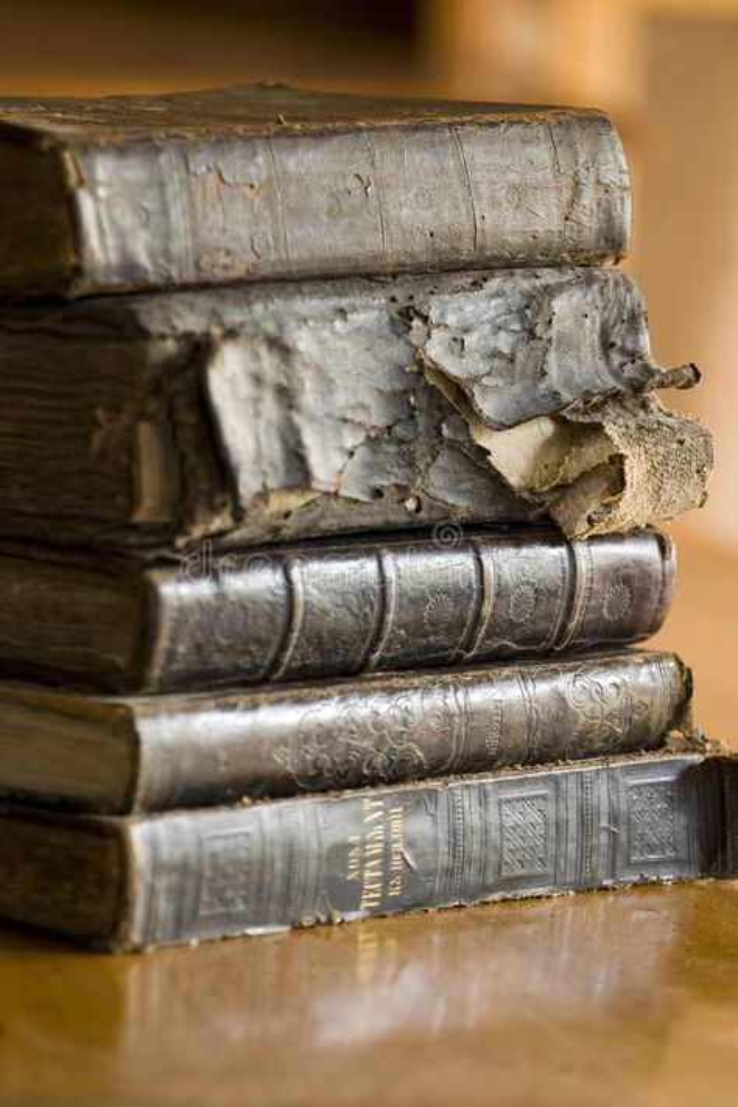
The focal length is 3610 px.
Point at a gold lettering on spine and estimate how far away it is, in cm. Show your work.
Pixel: (377, 853)
Edges: (374, 910), (380, 797)
Size in the image = sqrt((380 - 374)^2 + (910 - 797)^2) = 113 px
Real size: about 3.4 cm
Distance = focal length * real size / size in the image = 3610 * 3.4 / 113 = 108.6 cm
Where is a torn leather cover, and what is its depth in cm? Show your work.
Pixel: (601, 463)
Edges: (474, 438), (710, 469)
Size in the image = sqrt((710 - 474)^2 + (469 - 438)^2) = 238 px
Real size: about 7.5 cm
Distance = focal length * real size / size in the image = 3610 * 7.5 / 238 = 113.8 cm
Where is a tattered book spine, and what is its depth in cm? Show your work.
Pixel: (422, 847)
Edges: (133, 885), (730, 787)
Size in the image = sqrt((730 - 133)^2 + (885 - 787)^2) = 605 px
Real size: about 18.5 cm
Distance = focal length * real size / size in the image = 3610 * 18.5 / 605 = 110.4 cm
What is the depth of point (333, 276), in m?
1.091
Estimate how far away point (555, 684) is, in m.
1.138
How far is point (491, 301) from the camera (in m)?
1.124
